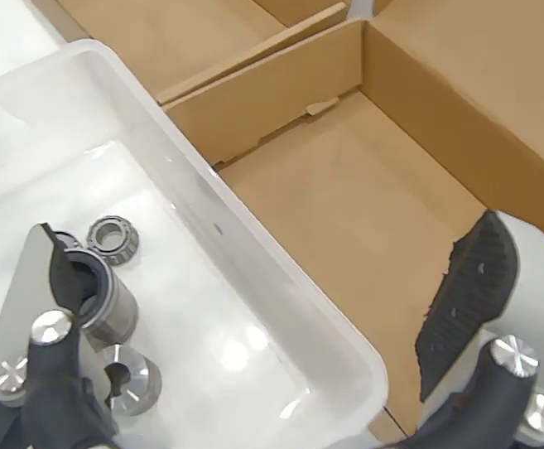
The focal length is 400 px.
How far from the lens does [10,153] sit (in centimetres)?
29.3

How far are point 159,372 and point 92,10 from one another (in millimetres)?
384

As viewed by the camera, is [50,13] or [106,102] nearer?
[106,102]

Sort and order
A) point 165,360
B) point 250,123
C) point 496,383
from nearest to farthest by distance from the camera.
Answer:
point 496,383 → point 165,360 → point 250,123

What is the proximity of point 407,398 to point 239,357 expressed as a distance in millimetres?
118

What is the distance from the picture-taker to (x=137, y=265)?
11.89 inches

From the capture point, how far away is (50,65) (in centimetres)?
26.2

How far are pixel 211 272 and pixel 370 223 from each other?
13.4 cm

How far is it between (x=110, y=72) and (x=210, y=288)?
0.17 m

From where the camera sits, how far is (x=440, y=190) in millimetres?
341

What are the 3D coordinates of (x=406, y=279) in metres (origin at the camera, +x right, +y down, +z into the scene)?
(0.103, 0.043, 0.308)

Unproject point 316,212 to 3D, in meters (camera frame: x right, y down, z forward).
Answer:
(0.036, -0.009, 0.328)

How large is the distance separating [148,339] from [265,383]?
87 millimetres

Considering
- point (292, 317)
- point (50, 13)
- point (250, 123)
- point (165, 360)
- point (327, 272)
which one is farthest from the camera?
point (50, 13)

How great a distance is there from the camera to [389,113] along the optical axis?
36.9 cm

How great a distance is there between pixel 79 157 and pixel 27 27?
191mm

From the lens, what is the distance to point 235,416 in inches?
10.39

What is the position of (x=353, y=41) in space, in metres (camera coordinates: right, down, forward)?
(0.072, -0.163, 0.346)

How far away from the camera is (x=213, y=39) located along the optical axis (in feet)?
1.33

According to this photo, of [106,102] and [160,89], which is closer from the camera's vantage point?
[106,102]

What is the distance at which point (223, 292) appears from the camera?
29.8 cm

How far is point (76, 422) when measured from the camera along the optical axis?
6.9 centimetres

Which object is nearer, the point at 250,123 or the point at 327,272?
the point at 327,272
